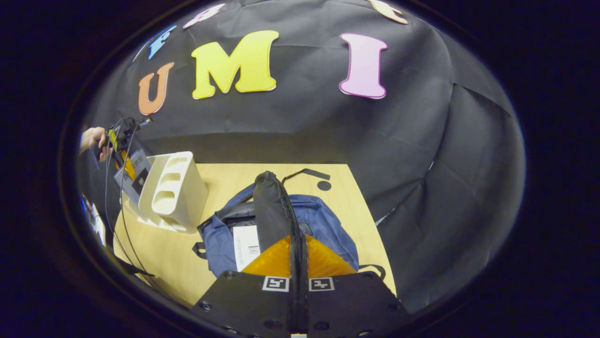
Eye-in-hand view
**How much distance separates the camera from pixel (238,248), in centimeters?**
36.8 cm

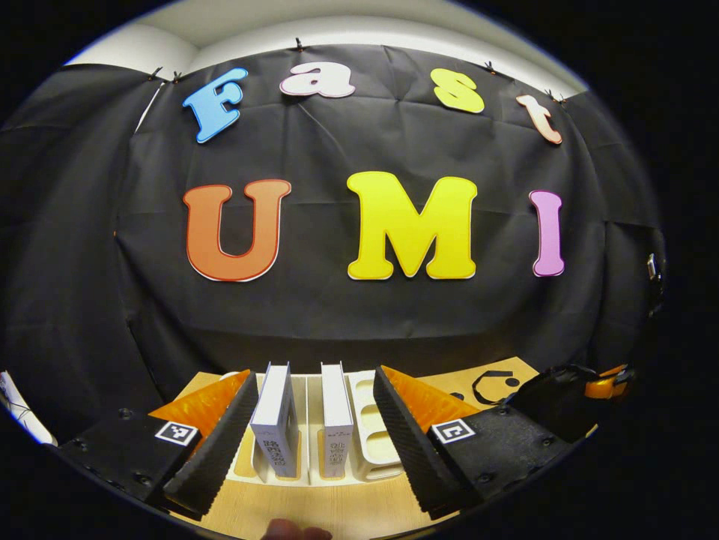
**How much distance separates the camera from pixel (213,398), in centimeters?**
9.1 cm

